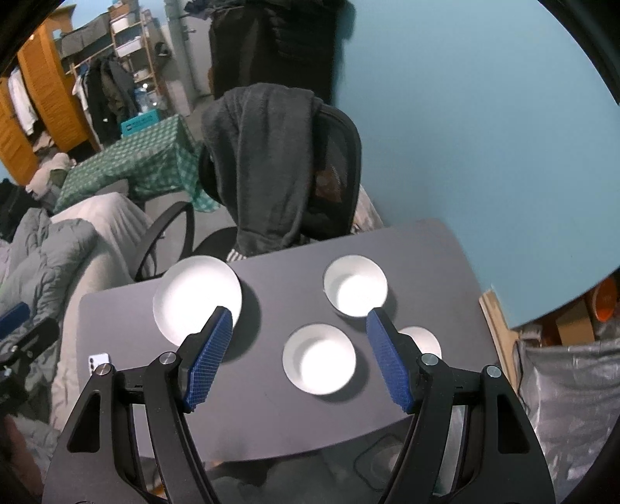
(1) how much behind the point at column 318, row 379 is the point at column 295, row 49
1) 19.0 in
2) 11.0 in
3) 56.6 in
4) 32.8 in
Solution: 2) 11.0 in
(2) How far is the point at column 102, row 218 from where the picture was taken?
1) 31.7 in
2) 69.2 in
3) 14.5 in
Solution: 1) 31.7 in
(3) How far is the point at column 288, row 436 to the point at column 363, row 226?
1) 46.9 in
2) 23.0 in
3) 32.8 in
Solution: 3) 32.8 in
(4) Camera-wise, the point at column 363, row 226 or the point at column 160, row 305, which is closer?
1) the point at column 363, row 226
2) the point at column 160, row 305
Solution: 2) the point at column 160, row 305
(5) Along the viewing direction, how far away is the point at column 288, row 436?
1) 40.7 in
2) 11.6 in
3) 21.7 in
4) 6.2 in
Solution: 2) 11.6 in
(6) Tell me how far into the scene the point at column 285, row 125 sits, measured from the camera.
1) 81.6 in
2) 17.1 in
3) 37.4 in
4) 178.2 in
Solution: 2) 17.1 in
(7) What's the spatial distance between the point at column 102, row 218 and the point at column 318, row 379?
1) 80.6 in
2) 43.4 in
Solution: 2) 43.4 in
